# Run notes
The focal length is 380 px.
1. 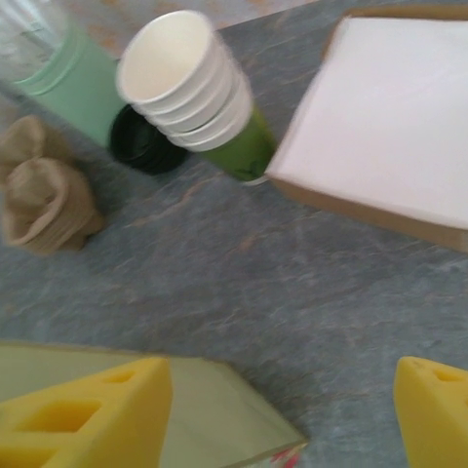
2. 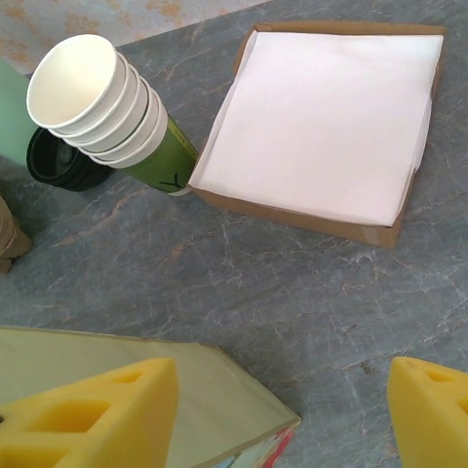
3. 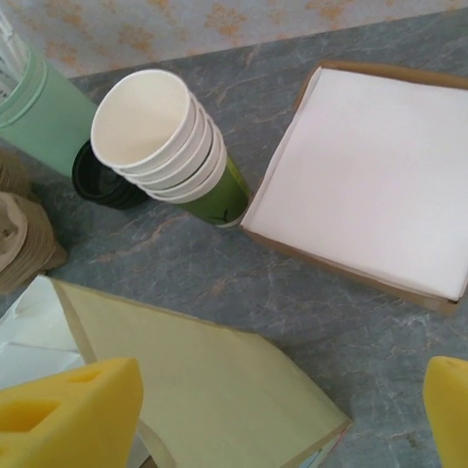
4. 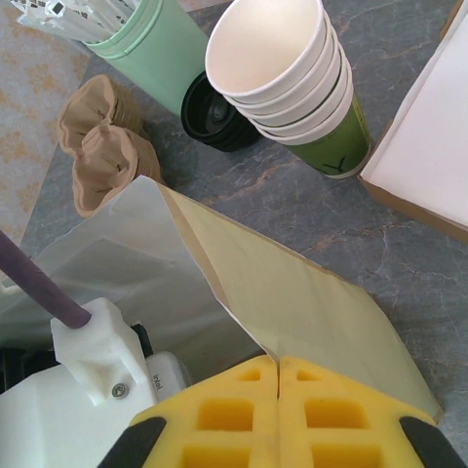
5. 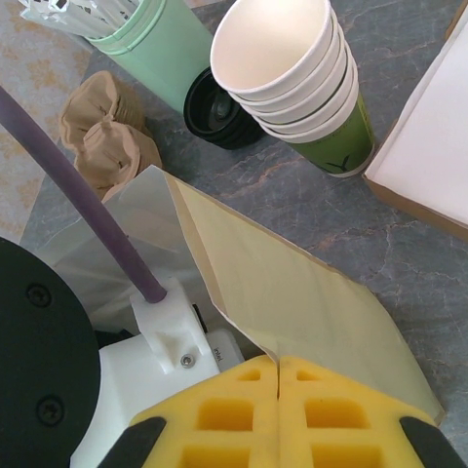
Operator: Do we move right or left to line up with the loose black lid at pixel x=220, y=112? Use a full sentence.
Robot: To grasp the loose black lid at pixel x=220, y=112, the jaws have to slide left.
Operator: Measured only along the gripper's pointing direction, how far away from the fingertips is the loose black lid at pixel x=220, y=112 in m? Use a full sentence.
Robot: In the pointing direction, the distance still to close between the jaws and the loose black lid at pixel x=220, y=112 is 0.384 metres.
